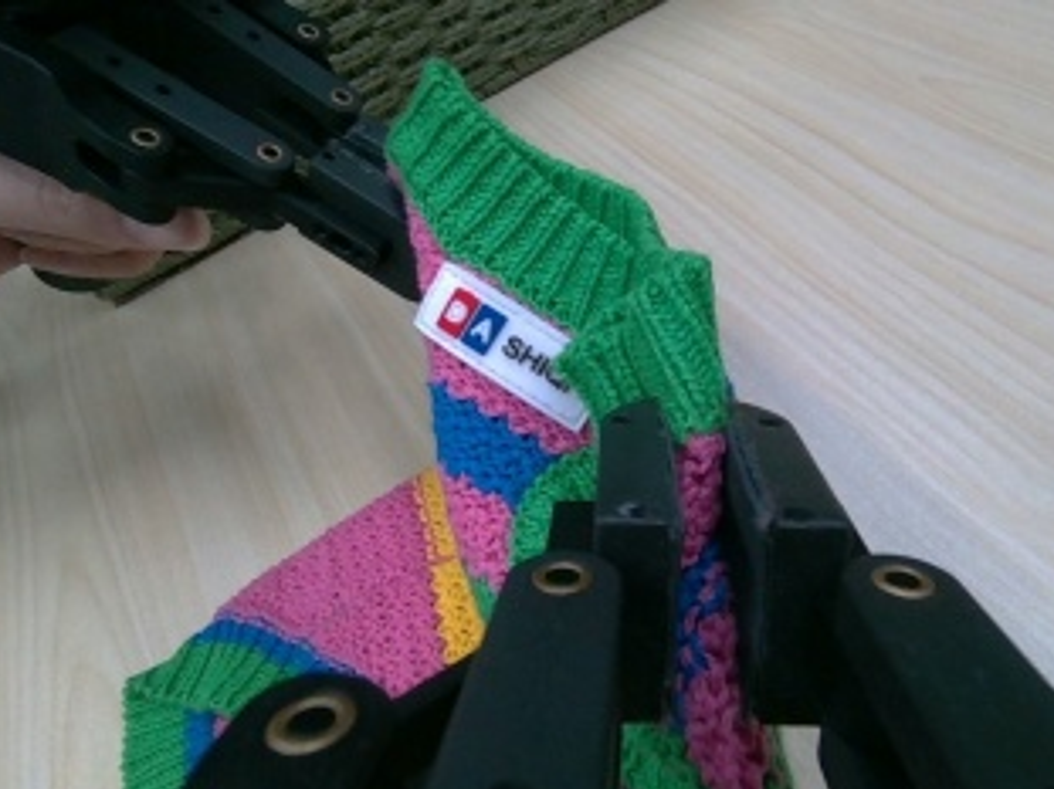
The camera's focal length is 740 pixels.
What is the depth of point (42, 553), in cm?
24.4
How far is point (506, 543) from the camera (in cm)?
13.2
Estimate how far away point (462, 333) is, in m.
0.130
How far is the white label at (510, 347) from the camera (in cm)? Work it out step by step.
Actual span: about 1.2 cm
Endpoints: (492, 376), (531, 316)
Span in the image = sqrt((531 - 492)^2 + (376 - 316)^2) = 72 px
Depth = focal length * actual span / span in the image = 740 * 1.2 / 72 = 12.3 cm
